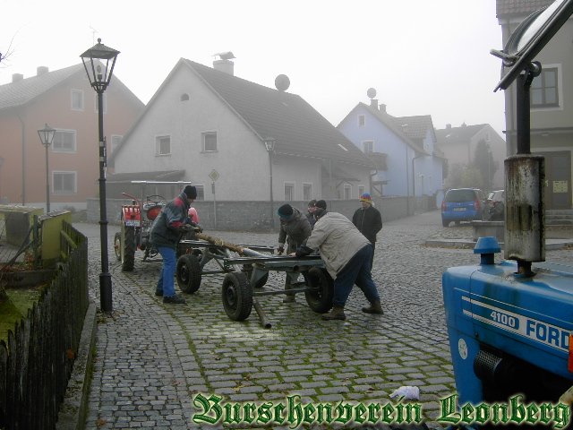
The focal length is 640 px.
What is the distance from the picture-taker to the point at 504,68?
3.01 meters

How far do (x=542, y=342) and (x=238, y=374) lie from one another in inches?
152

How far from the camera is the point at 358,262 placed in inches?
323

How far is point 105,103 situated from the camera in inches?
1832

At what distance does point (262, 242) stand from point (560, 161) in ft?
39.8

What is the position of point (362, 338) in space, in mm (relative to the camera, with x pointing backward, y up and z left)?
(-7379, -1429, -878)

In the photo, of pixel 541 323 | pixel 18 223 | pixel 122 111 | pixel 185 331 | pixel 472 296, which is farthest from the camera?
pixel 122 111

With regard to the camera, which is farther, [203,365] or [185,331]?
[185,331]

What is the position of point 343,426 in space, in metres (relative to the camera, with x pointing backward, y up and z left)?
(-4.53, -1.51, -0.41)

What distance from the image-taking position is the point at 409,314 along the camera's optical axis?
343 inches

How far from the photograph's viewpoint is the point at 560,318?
237cm

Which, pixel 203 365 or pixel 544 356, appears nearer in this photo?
pixel 544 356

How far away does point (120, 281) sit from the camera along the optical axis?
1198 cm

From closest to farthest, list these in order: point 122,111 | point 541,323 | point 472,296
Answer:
point 541,323 < point 472,296 < point 122,111

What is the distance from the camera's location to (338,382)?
5664mm

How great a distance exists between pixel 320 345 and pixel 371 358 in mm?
756

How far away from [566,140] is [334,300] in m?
19.2

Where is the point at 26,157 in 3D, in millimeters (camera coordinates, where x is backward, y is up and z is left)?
(-40250, 3656, 16467)

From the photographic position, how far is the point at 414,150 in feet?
172

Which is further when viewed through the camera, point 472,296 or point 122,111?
point 122,111

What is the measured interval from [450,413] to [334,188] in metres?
35.1

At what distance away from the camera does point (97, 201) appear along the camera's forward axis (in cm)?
3175

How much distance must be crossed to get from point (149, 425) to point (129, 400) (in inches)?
24.3
